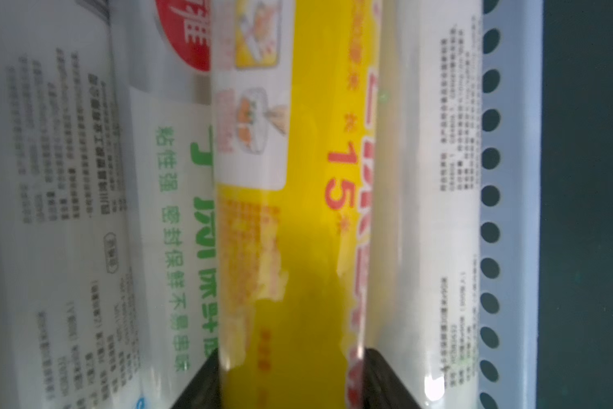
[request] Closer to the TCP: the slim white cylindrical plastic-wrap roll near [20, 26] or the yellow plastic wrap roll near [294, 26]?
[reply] the yellow plastic wrap roll
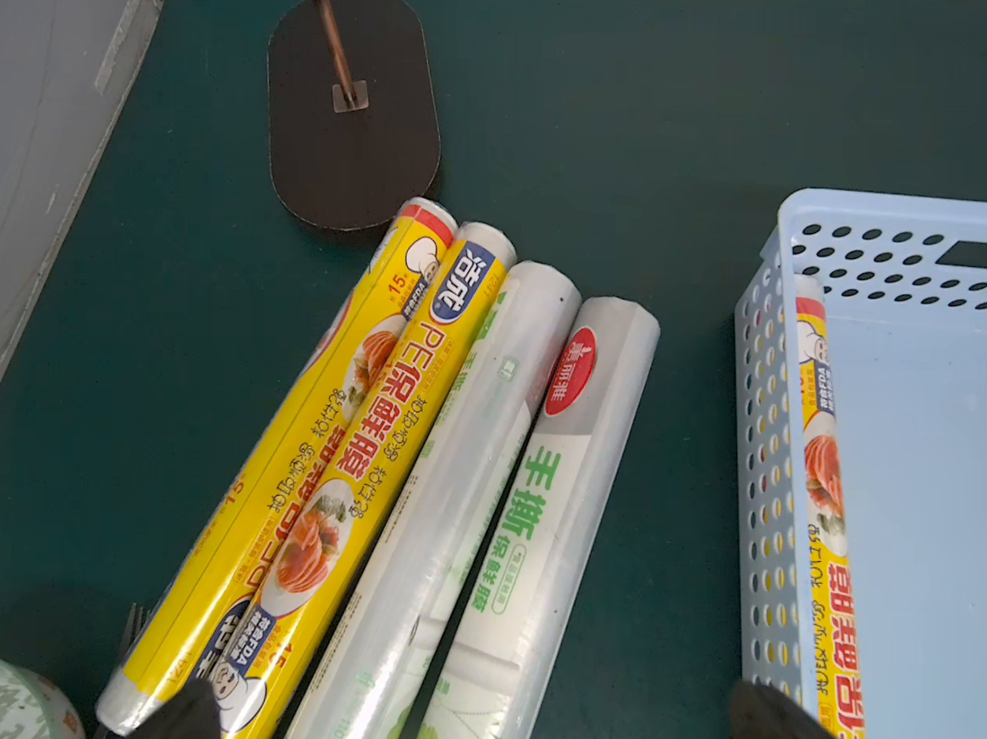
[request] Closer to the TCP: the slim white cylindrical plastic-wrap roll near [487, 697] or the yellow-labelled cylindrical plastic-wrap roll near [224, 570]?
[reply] the slim white cylindrical plastic-wrap roll
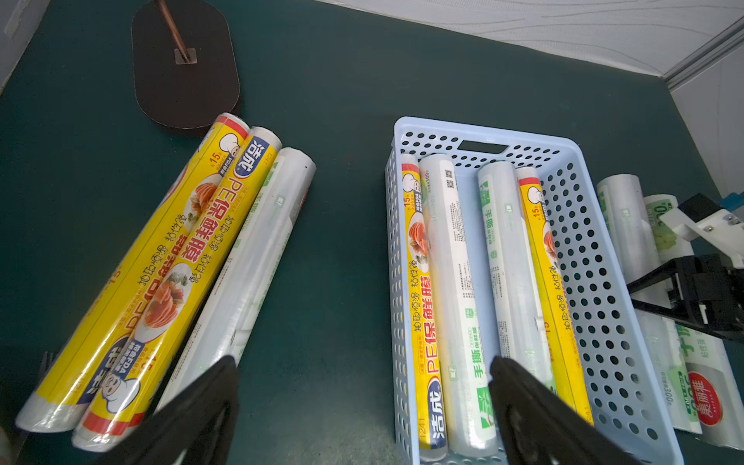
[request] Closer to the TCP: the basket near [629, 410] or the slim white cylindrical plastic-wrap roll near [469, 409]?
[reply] the slim white cylindrical plastic-wrap roll
